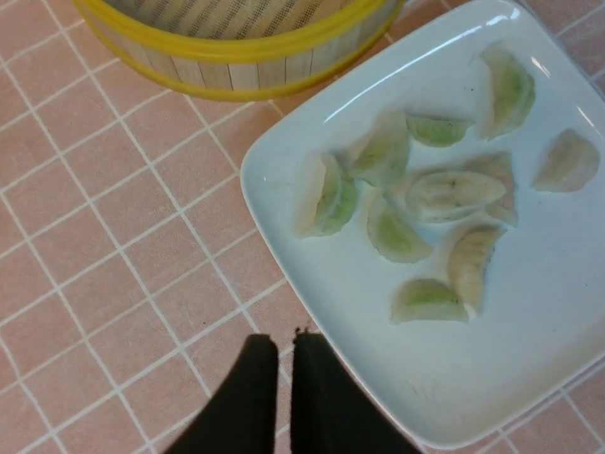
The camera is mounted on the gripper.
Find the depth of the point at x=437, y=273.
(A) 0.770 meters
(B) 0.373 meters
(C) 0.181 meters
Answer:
B
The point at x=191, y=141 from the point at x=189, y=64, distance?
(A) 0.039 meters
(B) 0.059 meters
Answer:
B
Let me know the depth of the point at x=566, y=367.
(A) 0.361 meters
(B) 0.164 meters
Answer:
A
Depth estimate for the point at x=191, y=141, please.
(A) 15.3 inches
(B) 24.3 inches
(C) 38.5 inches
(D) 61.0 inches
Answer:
A
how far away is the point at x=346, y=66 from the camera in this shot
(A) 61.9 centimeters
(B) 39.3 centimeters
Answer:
B
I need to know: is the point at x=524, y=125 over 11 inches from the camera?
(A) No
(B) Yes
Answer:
B
